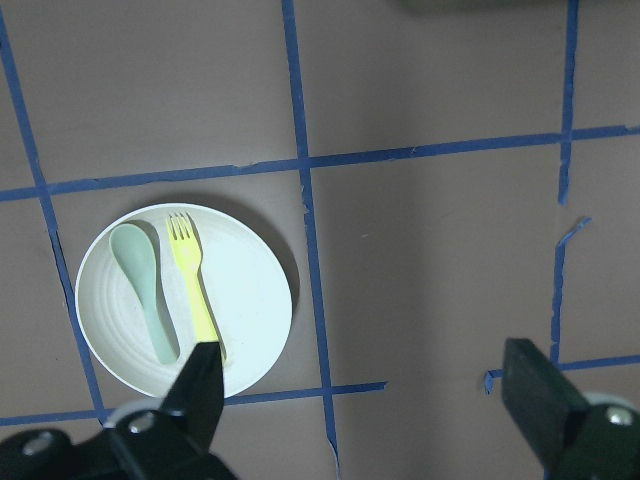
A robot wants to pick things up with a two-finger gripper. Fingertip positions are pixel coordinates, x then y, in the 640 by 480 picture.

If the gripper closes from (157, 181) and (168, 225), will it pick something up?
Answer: Yes

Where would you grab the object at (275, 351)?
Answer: [[247, 284], [300, 245]]

